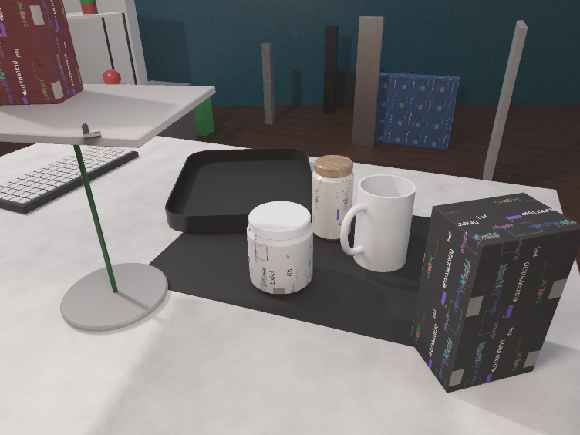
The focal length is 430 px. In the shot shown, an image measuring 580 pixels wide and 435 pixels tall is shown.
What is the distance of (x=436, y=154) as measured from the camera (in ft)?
9.18

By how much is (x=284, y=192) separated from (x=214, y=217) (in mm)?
176

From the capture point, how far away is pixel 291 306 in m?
0.53

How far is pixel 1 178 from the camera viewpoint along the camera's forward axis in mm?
886

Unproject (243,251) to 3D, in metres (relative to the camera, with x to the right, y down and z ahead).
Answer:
(-0.070, 0.051, 0.632)

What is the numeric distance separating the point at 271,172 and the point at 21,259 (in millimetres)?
470

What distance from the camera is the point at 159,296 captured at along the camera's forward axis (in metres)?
0.53

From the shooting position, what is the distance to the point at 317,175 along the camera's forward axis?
61.7cm

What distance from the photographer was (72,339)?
0.48 metres

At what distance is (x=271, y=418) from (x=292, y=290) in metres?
0.17

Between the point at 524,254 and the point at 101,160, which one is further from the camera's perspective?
the point at 101,160

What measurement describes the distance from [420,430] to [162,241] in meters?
0.45

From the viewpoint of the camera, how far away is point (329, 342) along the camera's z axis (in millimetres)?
472

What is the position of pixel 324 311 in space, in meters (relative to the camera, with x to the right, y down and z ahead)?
(0.042, 0.114, 0.517)

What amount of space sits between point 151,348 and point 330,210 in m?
0.31

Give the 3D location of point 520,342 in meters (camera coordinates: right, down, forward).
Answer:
(0.217, 0.117, 0.404)

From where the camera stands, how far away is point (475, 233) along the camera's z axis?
1.138ft

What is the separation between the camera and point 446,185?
0.82 meters

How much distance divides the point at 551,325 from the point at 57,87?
593 mm
